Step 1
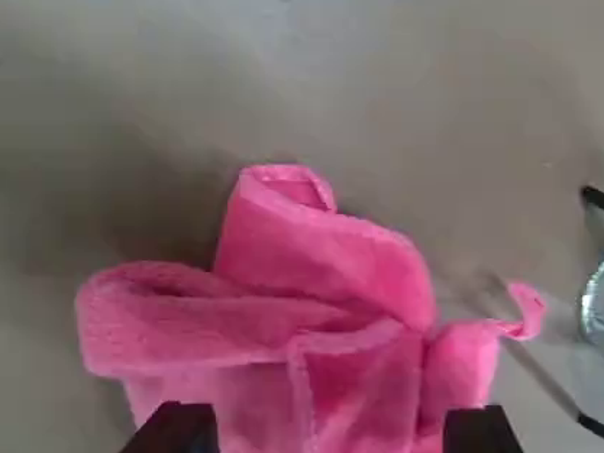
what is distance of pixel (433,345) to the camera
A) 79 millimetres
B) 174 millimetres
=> B
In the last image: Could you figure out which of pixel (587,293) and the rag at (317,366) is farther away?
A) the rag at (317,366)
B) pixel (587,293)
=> B
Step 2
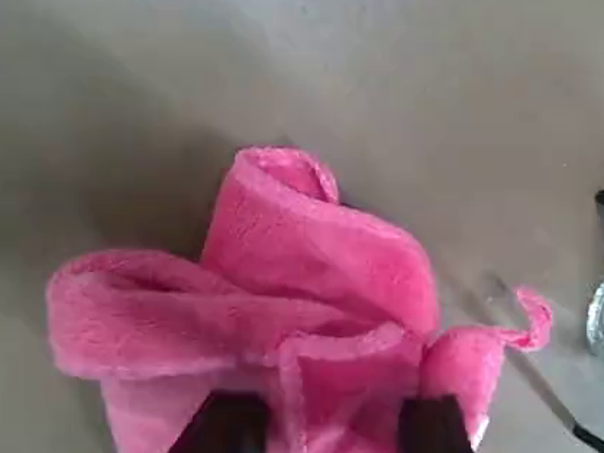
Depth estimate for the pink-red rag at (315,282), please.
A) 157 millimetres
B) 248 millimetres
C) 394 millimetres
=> A
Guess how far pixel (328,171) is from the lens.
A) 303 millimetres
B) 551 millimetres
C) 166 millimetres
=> C
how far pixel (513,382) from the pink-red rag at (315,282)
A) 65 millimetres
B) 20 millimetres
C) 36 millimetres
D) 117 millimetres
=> D
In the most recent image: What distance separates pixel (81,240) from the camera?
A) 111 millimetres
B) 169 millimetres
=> B
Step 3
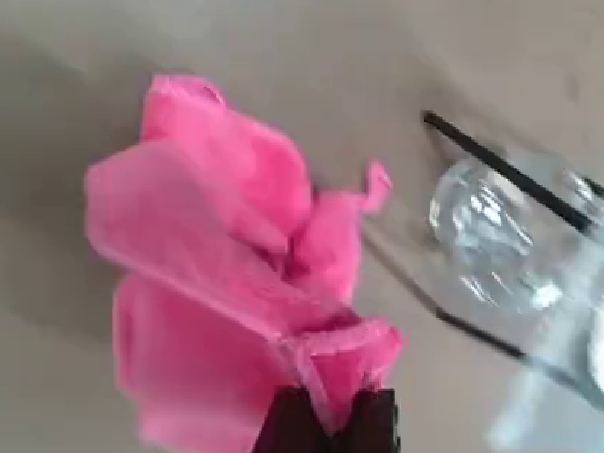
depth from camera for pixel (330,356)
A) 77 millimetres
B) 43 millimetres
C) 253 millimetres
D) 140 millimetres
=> D
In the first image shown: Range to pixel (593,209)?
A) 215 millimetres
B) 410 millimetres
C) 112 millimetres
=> A
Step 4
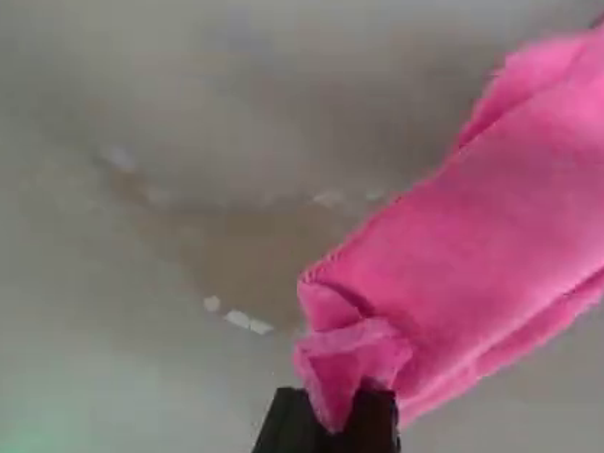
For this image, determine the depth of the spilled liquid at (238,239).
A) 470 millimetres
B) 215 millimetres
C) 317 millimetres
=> C
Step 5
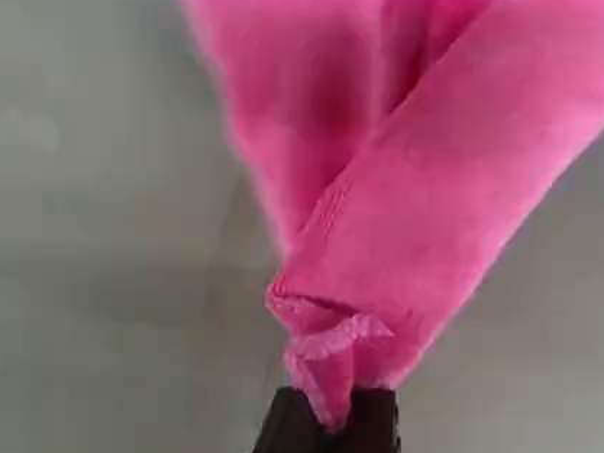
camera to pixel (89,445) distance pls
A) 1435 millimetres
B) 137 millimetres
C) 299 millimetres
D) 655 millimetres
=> C
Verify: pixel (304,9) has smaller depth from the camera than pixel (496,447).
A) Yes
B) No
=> A
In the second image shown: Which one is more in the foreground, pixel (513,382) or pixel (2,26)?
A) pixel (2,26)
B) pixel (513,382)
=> A
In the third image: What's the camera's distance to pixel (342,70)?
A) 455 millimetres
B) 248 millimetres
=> B
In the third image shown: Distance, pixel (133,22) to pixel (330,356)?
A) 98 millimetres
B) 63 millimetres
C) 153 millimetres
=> C
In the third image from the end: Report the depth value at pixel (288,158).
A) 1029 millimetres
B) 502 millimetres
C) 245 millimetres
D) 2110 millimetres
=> C
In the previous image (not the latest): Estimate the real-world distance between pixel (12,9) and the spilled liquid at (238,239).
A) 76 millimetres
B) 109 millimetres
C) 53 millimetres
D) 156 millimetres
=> D
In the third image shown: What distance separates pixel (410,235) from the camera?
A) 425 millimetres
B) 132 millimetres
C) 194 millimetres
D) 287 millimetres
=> D
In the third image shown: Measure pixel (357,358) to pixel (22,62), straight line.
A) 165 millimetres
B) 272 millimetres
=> A
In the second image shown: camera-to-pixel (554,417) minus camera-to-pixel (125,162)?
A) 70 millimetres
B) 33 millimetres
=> A
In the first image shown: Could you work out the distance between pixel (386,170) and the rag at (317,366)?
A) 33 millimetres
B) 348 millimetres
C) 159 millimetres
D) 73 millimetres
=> D
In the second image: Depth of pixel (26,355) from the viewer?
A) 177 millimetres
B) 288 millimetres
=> A
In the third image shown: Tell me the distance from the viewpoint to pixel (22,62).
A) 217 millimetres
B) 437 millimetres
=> A
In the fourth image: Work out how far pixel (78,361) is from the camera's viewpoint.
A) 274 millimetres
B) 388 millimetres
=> B
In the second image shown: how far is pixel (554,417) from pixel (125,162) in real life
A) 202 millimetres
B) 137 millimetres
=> A
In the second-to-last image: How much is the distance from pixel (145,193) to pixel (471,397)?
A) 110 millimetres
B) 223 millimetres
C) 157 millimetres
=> B
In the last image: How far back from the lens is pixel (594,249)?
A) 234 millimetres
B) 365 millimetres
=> A
